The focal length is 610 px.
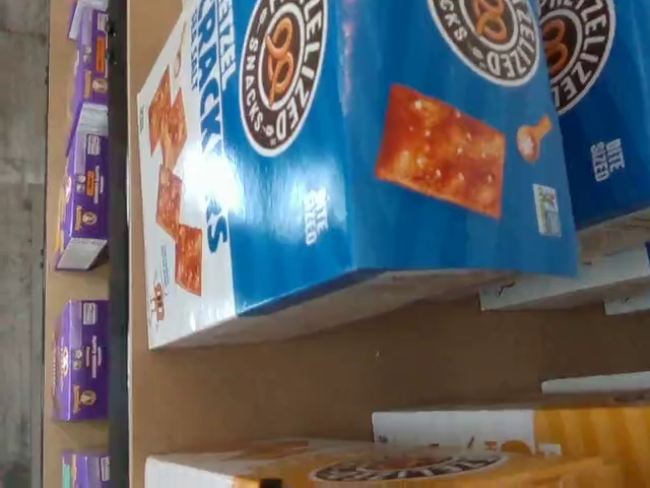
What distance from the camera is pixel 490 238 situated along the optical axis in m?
0.146

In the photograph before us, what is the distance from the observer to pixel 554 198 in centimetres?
16.2

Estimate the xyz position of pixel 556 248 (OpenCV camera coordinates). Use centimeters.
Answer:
(5.7, -0.2, 15.8)

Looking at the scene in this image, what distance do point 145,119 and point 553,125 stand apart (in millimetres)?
220

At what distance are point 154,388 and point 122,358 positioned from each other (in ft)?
0.111

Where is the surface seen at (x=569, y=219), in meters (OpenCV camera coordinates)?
(0.063, -0.010, 0.164)

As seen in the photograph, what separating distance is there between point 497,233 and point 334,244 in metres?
0.040

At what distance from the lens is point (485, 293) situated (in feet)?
1.378

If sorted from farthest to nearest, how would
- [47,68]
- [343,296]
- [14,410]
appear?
[47,68] → [14,410] → [343,296]

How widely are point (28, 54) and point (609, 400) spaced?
1.076m

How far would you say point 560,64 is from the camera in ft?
0.774

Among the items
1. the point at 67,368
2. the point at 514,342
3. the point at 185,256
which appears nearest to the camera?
the point at 185,256

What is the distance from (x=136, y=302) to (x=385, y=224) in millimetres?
216

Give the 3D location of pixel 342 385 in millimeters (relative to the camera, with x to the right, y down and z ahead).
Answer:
(5, 77, 359)

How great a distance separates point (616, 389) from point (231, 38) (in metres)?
0.271

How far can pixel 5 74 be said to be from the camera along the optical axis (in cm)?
100.9

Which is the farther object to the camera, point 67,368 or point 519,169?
point 67,368

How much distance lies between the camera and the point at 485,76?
158 mm

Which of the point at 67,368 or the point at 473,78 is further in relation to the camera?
the point at 67,368

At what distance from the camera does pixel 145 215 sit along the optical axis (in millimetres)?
316

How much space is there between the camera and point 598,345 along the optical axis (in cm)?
46.2

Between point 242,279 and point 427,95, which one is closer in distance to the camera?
point 427,95

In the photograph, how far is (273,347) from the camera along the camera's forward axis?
345mm
